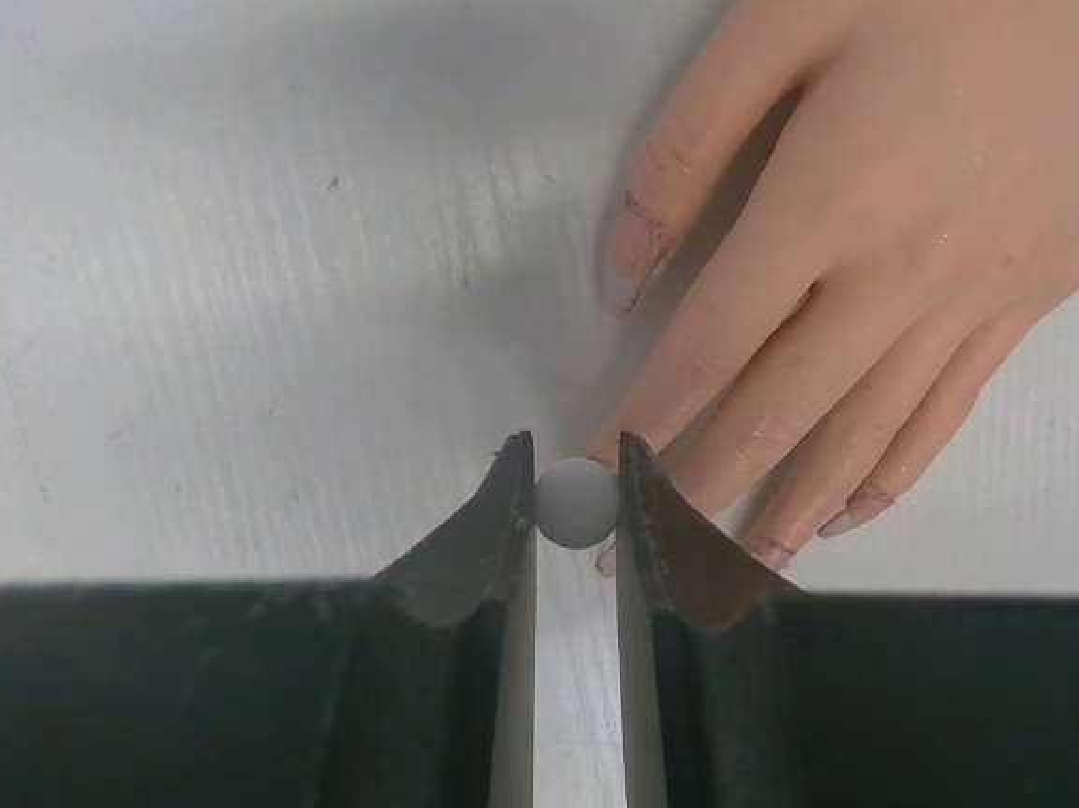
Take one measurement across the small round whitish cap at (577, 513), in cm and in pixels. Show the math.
Physical size ≈ 1.6 cm
Endpoints: (577, 458), (577, 549)
Apparent size = 549 − 458 = 91 px
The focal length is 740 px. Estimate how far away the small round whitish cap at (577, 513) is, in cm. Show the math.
Depth = focal length × physical size ÷ apparent size = 740 × 1.6 ÷ 91 = 13.0 cm
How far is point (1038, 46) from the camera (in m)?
0.12
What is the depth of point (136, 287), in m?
0.17
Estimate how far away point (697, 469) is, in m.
0.16
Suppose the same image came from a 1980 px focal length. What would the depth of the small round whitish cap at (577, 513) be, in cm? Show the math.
Depth = focal length × physical size ÷ apparent size = 1980 × 1.6 ÷ 91 = 34.8 cm
